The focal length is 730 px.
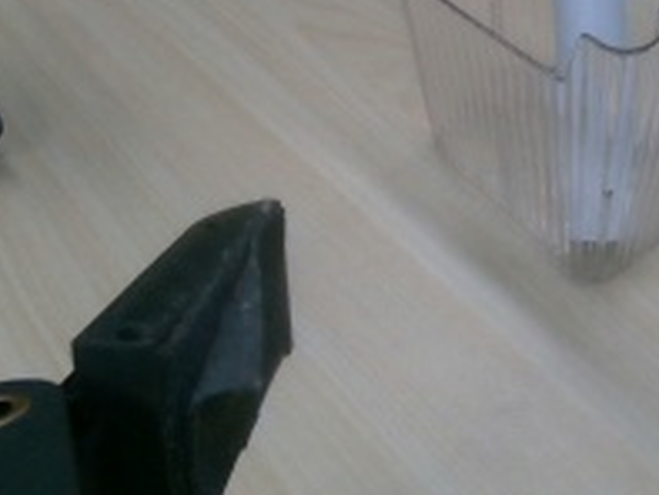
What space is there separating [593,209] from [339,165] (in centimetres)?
11.9

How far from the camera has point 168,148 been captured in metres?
0.330

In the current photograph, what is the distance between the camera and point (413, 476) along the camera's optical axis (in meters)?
0.221

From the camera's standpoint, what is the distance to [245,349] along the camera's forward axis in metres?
0.086

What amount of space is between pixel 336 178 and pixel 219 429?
22.4 centimetres

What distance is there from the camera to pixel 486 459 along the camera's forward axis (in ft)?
0.715

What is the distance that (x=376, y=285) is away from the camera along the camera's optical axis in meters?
0.264

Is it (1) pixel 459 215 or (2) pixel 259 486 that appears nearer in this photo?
(2) pixel 259 486

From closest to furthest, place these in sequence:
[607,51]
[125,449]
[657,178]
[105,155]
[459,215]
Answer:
1. [125,449]
2. [607,51]
3. [657,178]
4. [459,215]
5. [105,155]

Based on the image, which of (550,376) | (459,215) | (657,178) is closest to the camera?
(657,178)

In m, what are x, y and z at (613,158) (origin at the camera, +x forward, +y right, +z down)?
(0.188, 0.078, -0.024)

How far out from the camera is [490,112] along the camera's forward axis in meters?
0.233

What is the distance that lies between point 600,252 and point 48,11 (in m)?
0.329

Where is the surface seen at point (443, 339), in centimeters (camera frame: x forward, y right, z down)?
(24.5, 3.9, 3.1)

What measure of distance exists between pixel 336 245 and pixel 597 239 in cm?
9.9

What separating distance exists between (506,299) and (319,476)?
83 millimetres

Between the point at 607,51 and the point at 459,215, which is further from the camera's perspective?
the point at 459,215

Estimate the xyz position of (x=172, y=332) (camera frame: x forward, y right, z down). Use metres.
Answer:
(0.071, -0.014, 0.008)

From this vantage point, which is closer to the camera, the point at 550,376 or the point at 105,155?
the point at 550,376

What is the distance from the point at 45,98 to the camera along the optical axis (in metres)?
0.369

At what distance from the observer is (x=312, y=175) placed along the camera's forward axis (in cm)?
30.3

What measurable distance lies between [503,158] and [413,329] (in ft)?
0.218

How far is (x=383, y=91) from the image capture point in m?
0.325
